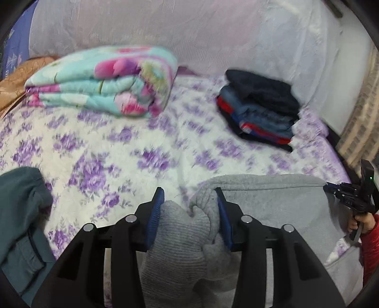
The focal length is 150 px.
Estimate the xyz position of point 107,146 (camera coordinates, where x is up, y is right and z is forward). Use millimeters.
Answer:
(12, -119, 191)

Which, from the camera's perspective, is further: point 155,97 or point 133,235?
point 155,97

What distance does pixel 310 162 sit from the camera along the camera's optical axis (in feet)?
1.35

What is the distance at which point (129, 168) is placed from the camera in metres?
0.17

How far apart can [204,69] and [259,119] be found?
1.343ft

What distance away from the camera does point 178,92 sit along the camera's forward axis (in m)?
0.46

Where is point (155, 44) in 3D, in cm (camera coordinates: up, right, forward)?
(48.0, -14.5, 48.7)

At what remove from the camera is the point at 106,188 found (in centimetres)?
14.3

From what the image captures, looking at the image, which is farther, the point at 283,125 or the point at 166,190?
the point at 283,125

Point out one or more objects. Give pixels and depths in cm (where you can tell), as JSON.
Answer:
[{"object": "bed", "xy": [142, 154], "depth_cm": 20.0}, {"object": "teal garment", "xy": [21, 213]}, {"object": "folded flowered quilt", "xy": [104, 83], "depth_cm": 23.3}]

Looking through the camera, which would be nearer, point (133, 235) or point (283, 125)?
point (133, 235)

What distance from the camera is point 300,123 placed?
0.61 metres

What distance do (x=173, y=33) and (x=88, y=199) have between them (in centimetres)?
66.2

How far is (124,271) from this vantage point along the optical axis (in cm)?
4.0

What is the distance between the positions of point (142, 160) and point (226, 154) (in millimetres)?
165

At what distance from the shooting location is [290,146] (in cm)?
45.2

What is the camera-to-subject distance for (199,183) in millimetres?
206

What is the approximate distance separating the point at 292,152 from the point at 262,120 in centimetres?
20.5
